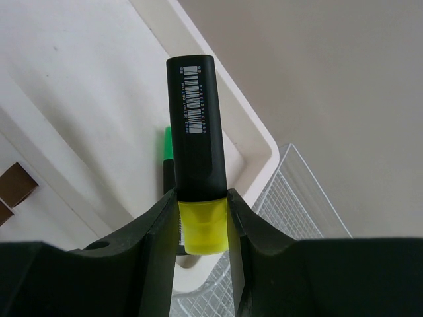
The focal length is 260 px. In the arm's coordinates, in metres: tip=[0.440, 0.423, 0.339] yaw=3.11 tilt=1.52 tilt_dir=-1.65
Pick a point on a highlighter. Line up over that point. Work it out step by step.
Highlighter: at (196, 125)
Spot straight below the gripper: (204, 194)
Offset right in the picture ≈ -0.030 m
Offset up in the picture ≈ 0.016 m
Picture right, in the arm's axes = (cos(yaw), sin(yaw)) = (cos(3.11), sin(3.11)) = (-1.000, 0.032)
Picture up, in the arm's axes = (-sin(yaw), cos(yaw)) = (-0.032, -1.000)
Move = offset right × picture right + offset up × picture up = -0.030 × (-1.000, 0.032) + 0.016 × (-0.032, -1.000) = (0.029, -0.017) m
New position = tip + move = (0.440, 0.423) + (0.029, -0.017) = (0.469, 0.406) m
Length of the move = √(0.029² + (-0.017)²) = 0.034 m
Lined up already (within 0.02 m)? 0.034 ≥ 0.02, so no
